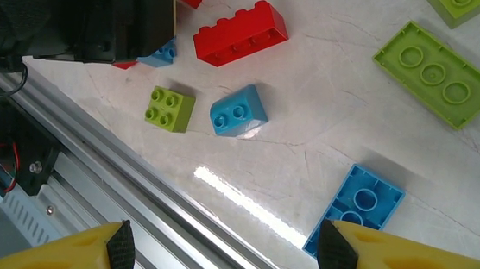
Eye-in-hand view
Prompt: Is the small red plastic brick located at (x=256, y=28) aligned with the gripper to within 2 centimetres, going by the line the gripper points along? Answer yes or no.
Response: No.

Prompt: Would advancing the gripper 30 centimetres along its pointing direction leave the fingertips short of the point level with the blue brick located at (x=236, y=114)? Answer yes or no.
Response: No.

Prompt: To bring the small red plastic brick located at (x=256, y=28) over to the blue brick located at (x=236, y=114), does the robot need to move it down or up in the image?
Response: Down.

